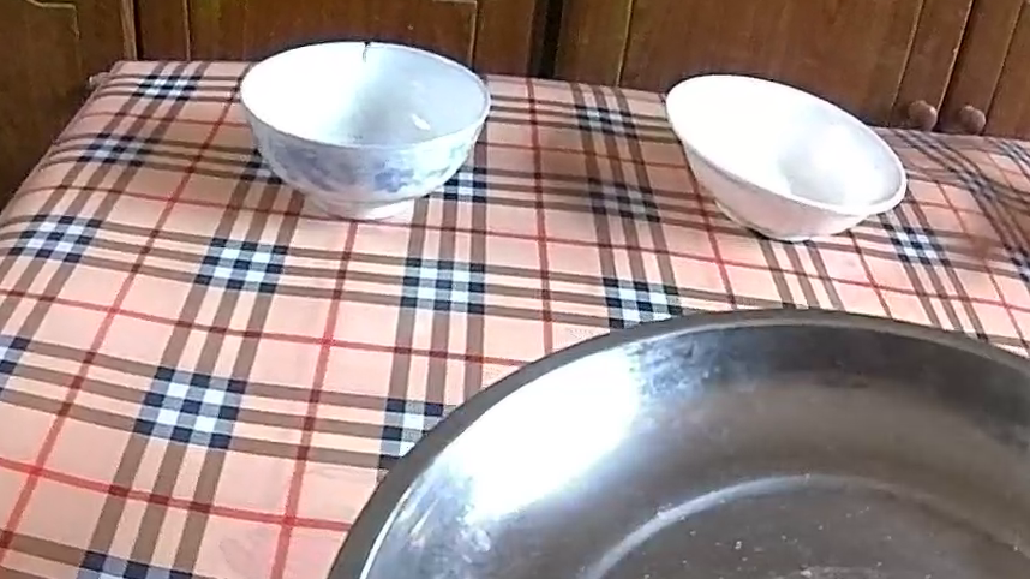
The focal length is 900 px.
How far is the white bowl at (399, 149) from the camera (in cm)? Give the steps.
Actual span ≈ 11.3 cm
Edges: (249, 126), (477, 135)
Span in pixels = √((477 - 249)² + (135 - 126)²) = 228 px
Distance from the camera = focal length · actual span / span in pixels = 900 · 11.3 / 228 = 44.6 cm
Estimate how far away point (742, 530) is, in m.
0.193
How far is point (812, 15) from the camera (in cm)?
68.4
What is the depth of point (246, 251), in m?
0.457
